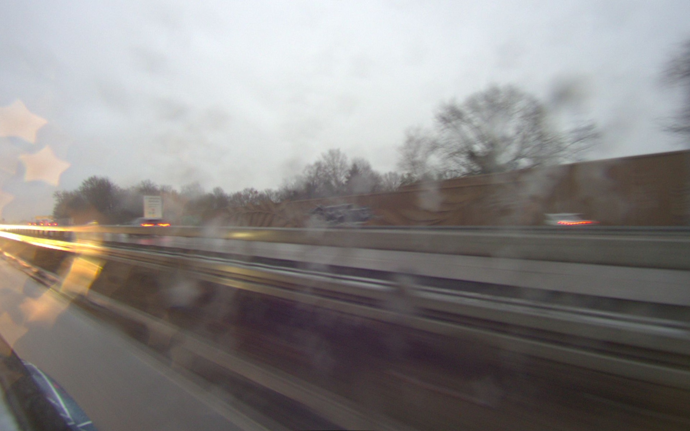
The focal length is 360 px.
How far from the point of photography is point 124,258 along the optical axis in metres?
8.00

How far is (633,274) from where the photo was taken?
226 centimetres

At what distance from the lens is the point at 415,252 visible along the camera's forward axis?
3256 mm

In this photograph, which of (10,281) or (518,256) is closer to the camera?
(518,256)

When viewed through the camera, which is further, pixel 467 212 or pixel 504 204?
pixel 467 212

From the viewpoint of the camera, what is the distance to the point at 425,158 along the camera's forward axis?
153 feet

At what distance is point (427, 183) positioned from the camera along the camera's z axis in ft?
131

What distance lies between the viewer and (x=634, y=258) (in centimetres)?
226

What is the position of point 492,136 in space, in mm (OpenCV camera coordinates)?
(14417, -7168, 33896)

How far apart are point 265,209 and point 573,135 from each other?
30.7 meters

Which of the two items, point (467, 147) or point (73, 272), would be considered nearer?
point (73, 272)

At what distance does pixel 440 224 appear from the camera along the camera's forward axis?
70.8 ft

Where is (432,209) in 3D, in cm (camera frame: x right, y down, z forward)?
(569, -27, 2210)

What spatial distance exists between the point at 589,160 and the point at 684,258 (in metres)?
28.2

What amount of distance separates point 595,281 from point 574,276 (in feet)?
0.42

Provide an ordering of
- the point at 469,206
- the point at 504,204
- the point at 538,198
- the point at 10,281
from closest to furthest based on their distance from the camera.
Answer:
the point at 10,281 → the point at 538,198 → the point at 504,204 → the point at 469,206

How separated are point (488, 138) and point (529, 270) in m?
36.1

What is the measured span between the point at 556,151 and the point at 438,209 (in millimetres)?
20078

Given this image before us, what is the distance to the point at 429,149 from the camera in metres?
40.4

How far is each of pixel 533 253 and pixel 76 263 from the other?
14809 millimetres

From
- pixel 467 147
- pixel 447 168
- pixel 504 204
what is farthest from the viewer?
pixel 447 168

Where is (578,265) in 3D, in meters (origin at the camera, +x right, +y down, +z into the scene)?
(1.65, 0.35, 2.49)

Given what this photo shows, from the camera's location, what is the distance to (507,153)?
3149 centimetres
